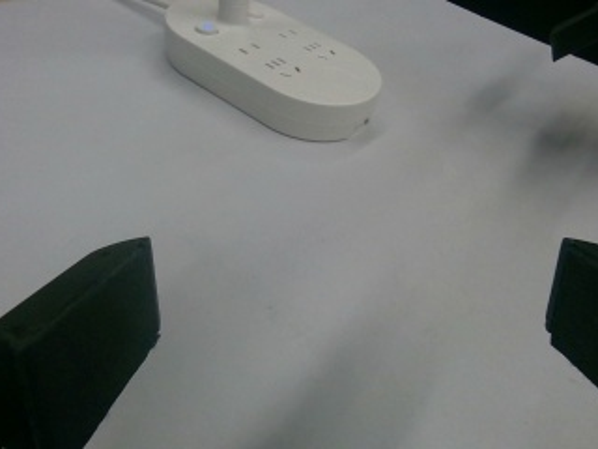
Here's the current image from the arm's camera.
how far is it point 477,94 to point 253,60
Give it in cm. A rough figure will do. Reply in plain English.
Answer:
The direct distance between point 477,94 and point 253,60 works out to 22 centimeters.
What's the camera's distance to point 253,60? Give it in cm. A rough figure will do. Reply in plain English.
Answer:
Relative to the camera, point 253,60 sits at a depth of 28 centimeters.
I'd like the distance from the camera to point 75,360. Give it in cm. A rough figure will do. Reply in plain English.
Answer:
Point 75,360 is at a depth of 6 centimeters.
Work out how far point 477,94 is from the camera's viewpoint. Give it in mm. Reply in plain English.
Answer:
In this image, the depth of point 477,94 is roughly 369 millimeters.
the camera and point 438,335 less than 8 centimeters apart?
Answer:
no
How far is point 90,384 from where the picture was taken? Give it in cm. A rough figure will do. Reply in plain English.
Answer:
In this image, the depth of point 90,384 is roughly 7 centimeters.
